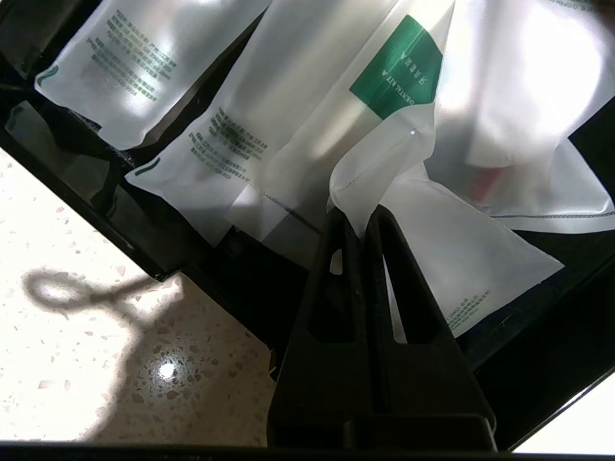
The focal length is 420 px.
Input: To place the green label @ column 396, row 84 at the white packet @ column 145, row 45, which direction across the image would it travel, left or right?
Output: left
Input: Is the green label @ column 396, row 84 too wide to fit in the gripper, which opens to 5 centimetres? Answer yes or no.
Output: No.
